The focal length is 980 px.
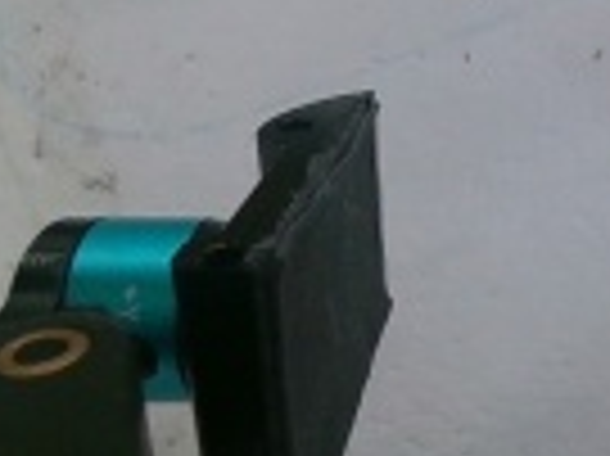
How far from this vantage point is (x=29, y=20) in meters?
0.212

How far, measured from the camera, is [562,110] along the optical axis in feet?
0.605

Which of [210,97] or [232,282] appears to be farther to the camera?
[210,97]

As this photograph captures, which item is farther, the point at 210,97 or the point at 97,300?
the point at 210,97

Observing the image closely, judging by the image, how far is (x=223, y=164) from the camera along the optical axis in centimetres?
18.4

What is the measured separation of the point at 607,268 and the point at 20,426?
0.378 ft

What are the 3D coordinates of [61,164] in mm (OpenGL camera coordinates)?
(-41, 12, -188)

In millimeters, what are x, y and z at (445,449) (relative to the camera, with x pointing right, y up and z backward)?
(21, -33, -147)

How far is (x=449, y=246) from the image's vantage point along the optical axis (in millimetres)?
168

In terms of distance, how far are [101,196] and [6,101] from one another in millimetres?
31

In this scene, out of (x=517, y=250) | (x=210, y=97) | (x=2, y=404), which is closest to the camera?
(x=2, y=404)

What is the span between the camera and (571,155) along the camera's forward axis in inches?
6.96

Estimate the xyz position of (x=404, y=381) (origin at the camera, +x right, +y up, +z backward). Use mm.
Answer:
(16, -24, -154)

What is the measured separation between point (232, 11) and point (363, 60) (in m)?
0.031

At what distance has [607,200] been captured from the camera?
0.170 m

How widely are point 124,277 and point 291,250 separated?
0.050 ft

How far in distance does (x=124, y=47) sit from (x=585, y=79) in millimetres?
91

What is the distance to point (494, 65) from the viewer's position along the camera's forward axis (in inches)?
7.60

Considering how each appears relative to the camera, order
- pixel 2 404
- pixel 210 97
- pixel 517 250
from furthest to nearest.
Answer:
pixel 210 97 → pixel 517 250 → pixel 2 404

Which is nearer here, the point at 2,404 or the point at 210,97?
the point at 2,404

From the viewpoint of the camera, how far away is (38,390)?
0.238ft

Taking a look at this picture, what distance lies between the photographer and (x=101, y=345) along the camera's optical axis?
76mm
